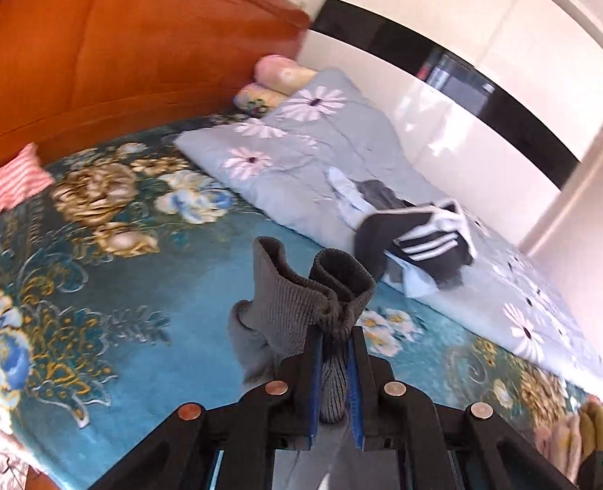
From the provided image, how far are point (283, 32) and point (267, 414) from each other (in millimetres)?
1492

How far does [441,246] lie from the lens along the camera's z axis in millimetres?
575

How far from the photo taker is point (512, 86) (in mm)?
1249

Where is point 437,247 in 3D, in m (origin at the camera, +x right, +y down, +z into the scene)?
(0.300, 0.003, 0.573)

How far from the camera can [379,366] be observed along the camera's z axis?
0.09 metres

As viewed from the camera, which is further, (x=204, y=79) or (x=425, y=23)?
(x=425, y=23)

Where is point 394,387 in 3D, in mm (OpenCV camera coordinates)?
(28, 44, 75)

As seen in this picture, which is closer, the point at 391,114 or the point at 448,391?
the point at 448,391

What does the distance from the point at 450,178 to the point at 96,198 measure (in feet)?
6.26

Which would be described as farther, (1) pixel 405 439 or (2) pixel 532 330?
(2) pixel 532 330

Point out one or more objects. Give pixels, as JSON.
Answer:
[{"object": "red-and-white striped cloth", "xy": [9, 185]}, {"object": "orange wooden headboard", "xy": [110, 54]}]

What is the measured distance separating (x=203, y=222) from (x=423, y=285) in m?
0.49

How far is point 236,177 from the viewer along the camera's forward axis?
655 millimetres

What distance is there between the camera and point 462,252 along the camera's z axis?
605mm

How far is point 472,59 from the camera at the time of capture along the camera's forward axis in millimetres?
1270

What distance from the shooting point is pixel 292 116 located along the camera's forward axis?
38.50 inches

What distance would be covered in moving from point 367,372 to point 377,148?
1.16 meters

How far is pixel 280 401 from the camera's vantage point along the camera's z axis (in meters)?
0.08
